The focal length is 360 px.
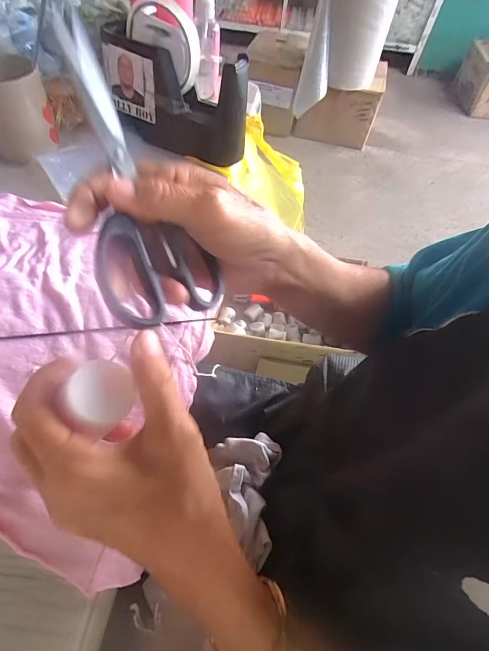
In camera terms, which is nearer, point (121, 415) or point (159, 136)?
point (121, 415)

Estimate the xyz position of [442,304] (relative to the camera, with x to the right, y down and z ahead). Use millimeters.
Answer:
(134, -12, 258)

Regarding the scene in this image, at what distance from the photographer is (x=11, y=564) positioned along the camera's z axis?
0.627 ft

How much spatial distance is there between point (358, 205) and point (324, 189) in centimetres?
18.2

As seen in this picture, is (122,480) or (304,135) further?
(304,135)

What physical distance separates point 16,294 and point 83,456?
21.7 cm

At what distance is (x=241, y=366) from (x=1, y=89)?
0.566 m

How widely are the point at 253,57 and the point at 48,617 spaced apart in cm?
206.8

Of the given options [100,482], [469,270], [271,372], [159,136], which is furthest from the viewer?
[271,372]

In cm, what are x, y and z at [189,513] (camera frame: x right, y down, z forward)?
(-2.5, 8.4, 15.2)

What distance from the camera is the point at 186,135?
1.500 ft

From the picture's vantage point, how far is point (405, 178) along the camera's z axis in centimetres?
182.4

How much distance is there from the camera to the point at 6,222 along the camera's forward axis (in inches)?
14.02

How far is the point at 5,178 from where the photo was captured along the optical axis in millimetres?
409

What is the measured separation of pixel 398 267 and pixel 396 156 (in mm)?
1851

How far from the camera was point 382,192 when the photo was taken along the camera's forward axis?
5.781 feet

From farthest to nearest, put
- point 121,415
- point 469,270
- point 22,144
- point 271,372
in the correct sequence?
point 271,372
point 22,144
point 469,270
point 121,415

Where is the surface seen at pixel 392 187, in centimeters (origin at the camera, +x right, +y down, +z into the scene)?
(67.4, -62.5, 177.4)

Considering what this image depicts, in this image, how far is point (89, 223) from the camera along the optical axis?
190 millimetres

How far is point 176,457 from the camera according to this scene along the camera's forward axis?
15.7cm

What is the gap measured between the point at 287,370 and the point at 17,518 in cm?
60.7

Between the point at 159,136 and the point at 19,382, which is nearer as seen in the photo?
the point at 19,382

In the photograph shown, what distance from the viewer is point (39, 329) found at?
0.286 meters
